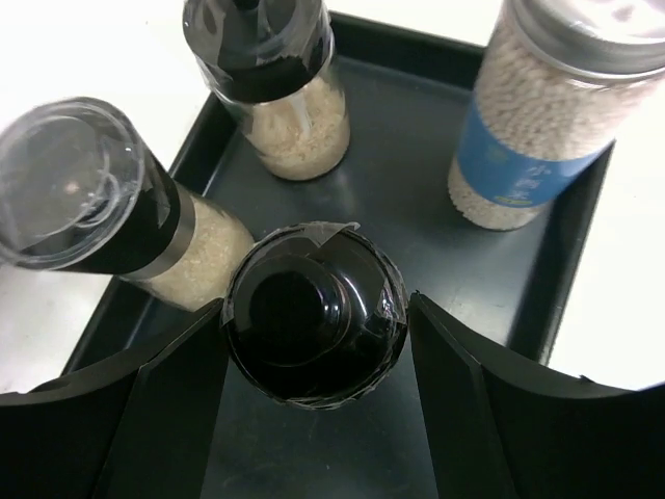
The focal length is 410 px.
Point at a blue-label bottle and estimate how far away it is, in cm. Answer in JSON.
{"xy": [540, 115], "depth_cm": 13.6}
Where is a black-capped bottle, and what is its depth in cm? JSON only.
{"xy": [315, 312], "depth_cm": 10.8}
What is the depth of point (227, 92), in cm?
18.3
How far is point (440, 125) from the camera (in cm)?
26.4
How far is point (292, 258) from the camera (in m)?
0.111
